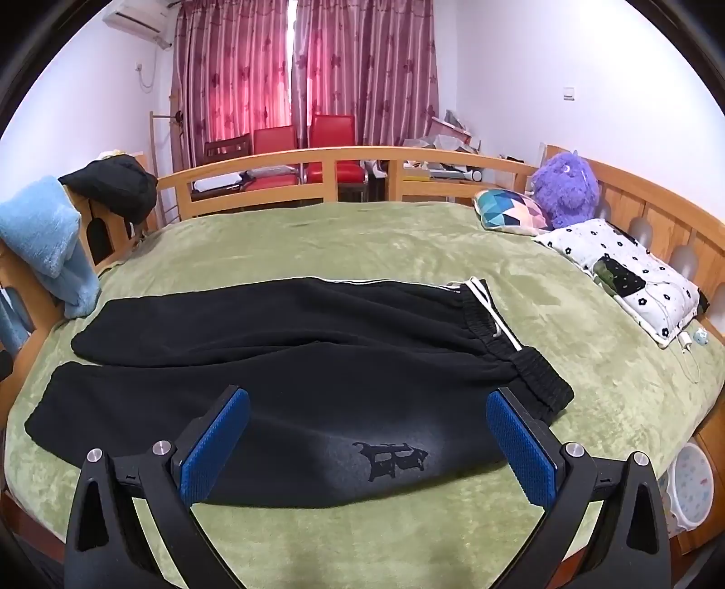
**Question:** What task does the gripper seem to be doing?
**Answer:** It seems to be getting ready to fold a piece of clothing on a bed.

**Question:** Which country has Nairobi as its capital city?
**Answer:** Kenya

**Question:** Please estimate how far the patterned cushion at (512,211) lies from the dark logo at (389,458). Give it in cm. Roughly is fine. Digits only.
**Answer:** 102

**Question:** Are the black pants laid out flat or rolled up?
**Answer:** Laid out flat

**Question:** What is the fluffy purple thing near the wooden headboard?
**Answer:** It looks like a plush toy or a fluffy cushion.

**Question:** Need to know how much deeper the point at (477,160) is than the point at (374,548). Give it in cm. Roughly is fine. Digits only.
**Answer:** 86

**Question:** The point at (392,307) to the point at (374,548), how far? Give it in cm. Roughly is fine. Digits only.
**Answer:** 38

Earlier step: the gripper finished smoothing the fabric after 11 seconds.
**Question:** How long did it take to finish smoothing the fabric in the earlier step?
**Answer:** It took 11 seconds.

